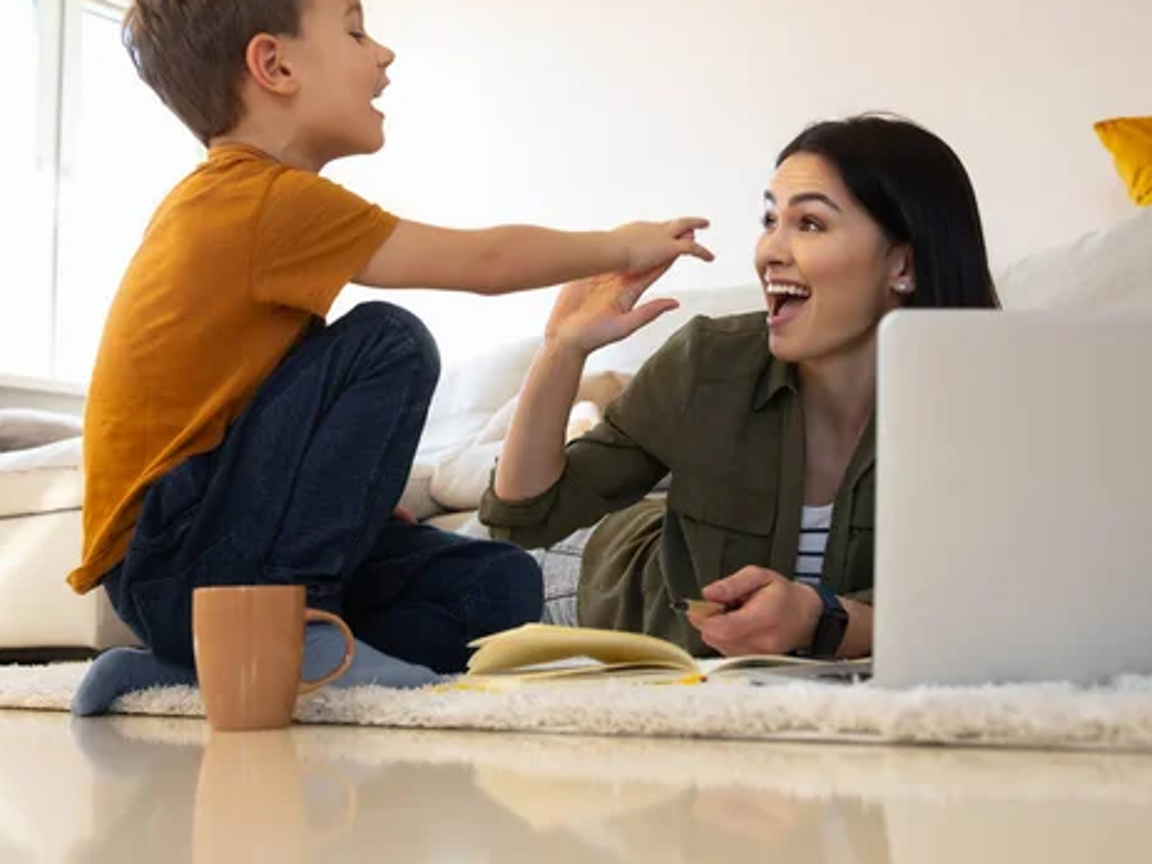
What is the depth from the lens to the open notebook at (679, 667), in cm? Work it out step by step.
Edges: (467, 667), (870, 662)
Physical size across the line of sight ≈ 33.2 cm
Apparent size = sqrt((870 - 467)^2 + (667 - 662)^2) = 403 px
Focal length ≈ 1450 px
Distance from the camera = focal length * physical size / apparent size = 1450 * 33.2 / 403 = 119.5 cm
